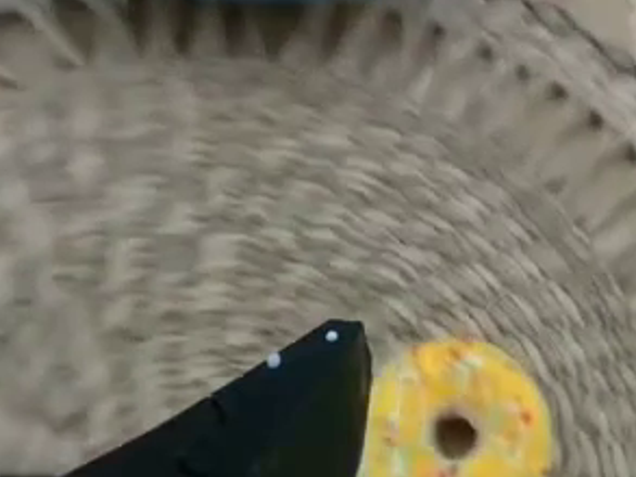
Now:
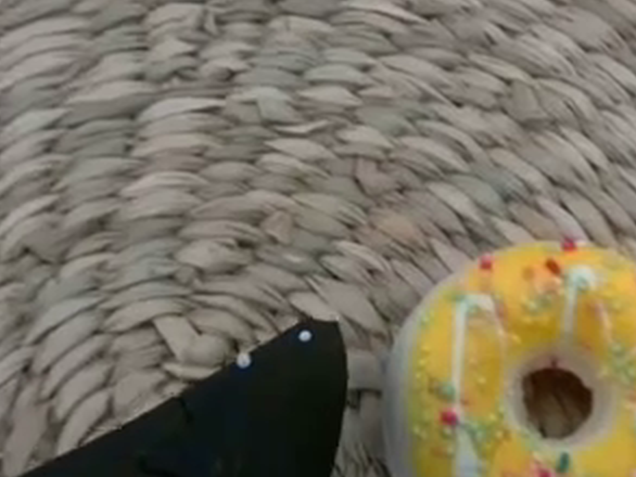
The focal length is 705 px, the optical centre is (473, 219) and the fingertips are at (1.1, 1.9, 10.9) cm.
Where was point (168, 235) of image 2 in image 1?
[215, 324]
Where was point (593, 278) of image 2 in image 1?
[479, 363]
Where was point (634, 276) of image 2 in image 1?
[503, 362]
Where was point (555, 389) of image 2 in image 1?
[453, 431]
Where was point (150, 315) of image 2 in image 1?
[203, 376]
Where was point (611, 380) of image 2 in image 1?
[485, 423]
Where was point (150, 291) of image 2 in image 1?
[203, 360]
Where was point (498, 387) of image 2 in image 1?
[419, 425]
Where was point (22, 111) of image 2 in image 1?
[121, 238]
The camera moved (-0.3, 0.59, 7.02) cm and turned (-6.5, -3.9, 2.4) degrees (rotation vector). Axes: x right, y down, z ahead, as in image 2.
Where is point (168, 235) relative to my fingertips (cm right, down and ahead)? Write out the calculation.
Match in image 1: (215, 324)
Lens distortion: small
Corrected for the turn = (215, 324) rotated by (6.5, 3.9, -2.4) degrees = (273, 251)
Parallax in x = 273 − 168 = 105 px
Pixels from centre = 273 − 473 = -200 px
Depth = (focal length × move right − pixels from centre × move ahead) ÷ parallax = (705 × (-0.3) − (-200) × 7.02) ÷ 105 = (-211.5 − (-1404)) ÷ 105 = 1192.5 ÷ 105 = 11.4 cm
Right of the camera = (x − centre x) × depth ÷ focal length = (168 − 473) × 11.4 ÷ 705 = -4.9 cm
Down from the camera = (y − centre y) × depth ÷ focal length = (235 − 219) × 11.4 ÷ 705 = 0.3 cm
From the fingertips = (right, down, depth) − fingertips = (-4.9, 0.3, 11.4) − (1.1, 1.9, 10.9) = (-6.0, -1.6, 0.5) cm
Between the fingers? no
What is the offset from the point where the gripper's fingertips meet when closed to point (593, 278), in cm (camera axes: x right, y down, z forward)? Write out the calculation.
Match in image 1: (479, 363)
Lens distortion: small
Corrected for the turn = (479, 363) rotated by (6.5, 3.9, -2.4) degrees = (531, 280)
Parallax in x = 531 − 593 = -62 px
Pixels from centre = 531 − 473 = 58 px
Depth = (focal length × move right − pixels from centre × move ahead) ÷ parallax = (705 × (-0.3) − 58 × 7.02) ÷ (-62) = (-211.5 − 407.16) ÷ (-62) = -618.66 ÷ (-62) = 10.0 cm
Right of the camera = (x − centre x) × depth ÷ focal length = (593 − 473) × 10.0 ÷ 705 = 1.7 cm
Down from the camera = (y − centre y) × depth ÷ focal length = (278 − 219) × 10.0 ÷ 705 = 0.8 cm
From the fingertips = (right, down, depth) − fingertips = (1.7, 0.8, 10.0) − (1.1, 1.9, 10.9) = (0.6, -1.1, -0.9) cm
Between the fingers? maybe
